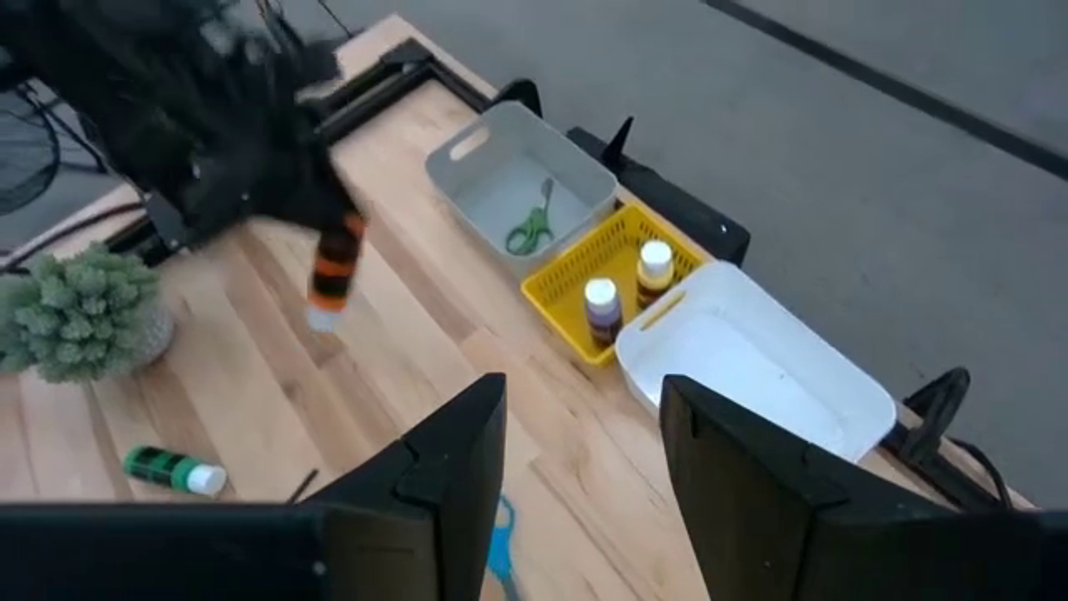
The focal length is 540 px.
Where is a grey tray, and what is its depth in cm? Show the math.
Position in the image: (503, 186)
Opposite edges: (472, 229), (564, 137)
Apparent size = √((564 − 472)² + (229 − 137)²) = 130 px
True size ≈ 15.3 cm
Distance from the camera = focal length × true size ÷ apparent size = 540 × 15.3 ÷ 130 = 63.6 cm
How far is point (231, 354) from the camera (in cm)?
62.1
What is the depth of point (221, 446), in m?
0.57
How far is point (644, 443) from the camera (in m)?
0.51
